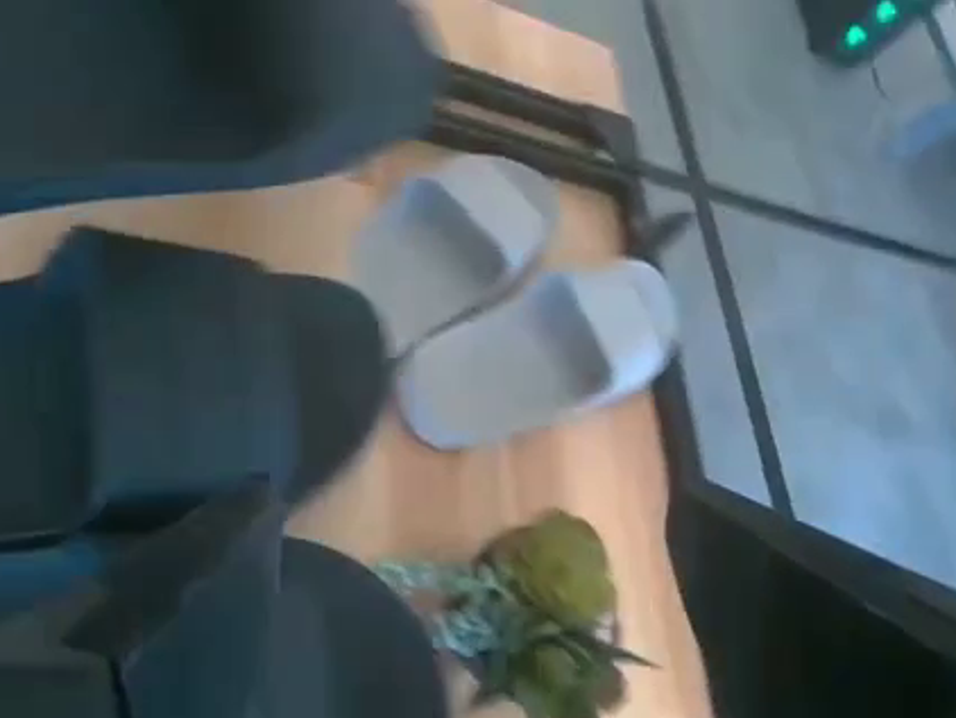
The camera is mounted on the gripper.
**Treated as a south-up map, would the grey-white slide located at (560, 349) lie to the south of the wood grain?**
yes

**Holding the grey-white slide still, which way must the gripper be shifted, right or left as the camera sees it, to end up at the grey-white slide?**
right

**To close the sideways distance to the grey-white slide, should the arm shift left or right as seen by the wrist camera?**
right

